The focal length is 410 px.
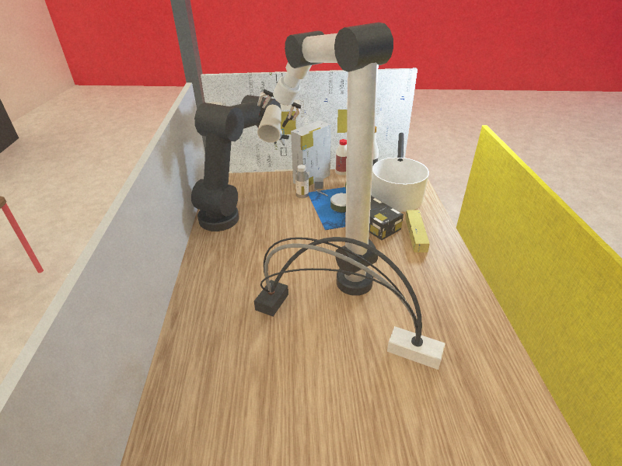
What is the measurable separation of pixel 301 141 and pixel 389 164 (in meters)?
0.35

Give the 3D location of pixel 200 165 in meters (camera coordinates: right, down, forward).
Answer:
(-0.423, -0.257, 1.551)

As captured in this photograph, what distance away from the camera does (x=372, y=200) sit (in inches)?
54.82

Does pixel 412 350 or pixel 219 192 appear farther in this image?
pixel 219 192

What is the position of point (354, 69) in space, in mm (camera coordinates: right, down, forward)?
(83, -316, 784)

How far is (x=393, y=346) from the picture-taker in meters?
0.95

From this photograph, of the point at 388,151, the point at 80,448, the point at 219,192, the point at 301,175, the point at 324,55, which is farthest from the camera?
the point at 388,151

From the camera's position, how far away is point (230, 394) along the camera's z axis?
0.89 metres

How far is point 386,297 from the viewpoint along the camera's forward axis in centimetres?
112.1

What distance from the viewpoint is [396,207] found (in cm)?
144.1

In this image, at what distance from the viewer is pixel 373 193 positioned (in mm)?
1484

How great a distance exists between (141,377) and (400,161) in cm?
112.8

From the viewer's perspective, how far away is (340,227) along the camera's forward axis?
1.38 metres

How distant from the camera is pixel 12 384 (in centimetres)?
50.7

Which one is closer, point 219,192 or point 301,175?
point 219,192

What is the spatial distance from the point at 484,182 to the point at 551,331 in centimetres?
64.3

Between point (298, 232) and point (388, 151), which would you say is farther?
point (388, 151)

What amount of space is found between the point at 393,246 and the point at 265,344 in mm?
532

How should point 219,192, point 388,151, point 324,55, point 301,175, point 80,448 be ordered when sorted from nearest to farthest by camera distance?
point 80,448 → point 324,55 → point 219,192 → point 301,175 → point 388,151

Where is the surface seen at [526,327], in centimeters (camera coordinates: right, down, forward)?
(73.2, 32.1, 137.8)

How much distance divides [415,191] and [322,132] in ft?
1.35

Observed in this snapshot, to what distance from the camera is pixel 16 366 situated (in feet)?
1.73

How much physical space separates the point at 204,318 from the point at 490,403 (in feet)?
2.33
